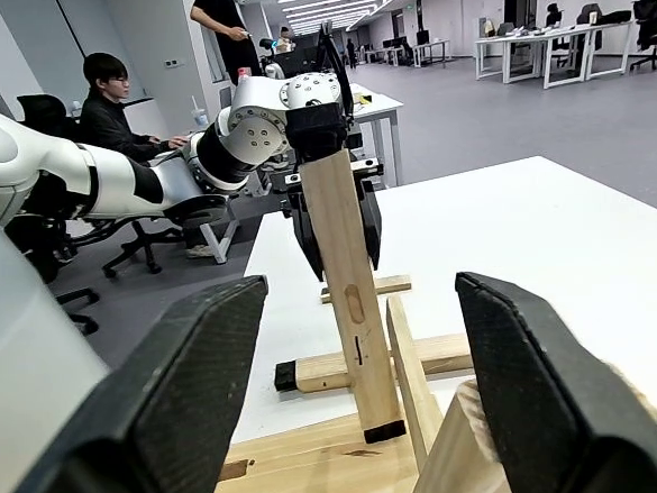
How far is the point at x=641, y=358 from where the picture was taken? 29.8 centimeters
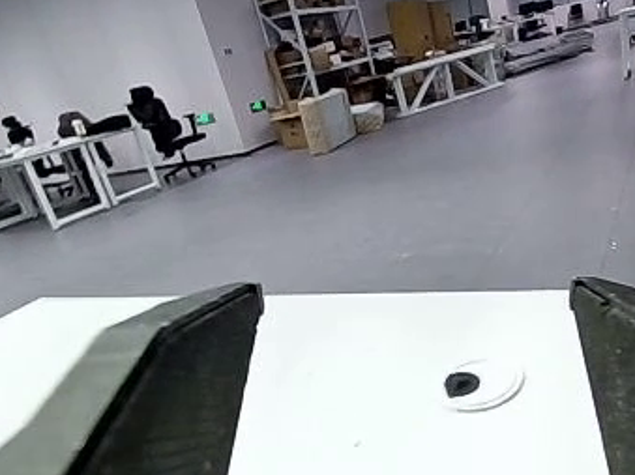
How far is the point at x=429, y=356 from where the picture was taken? 39.9 centimeters
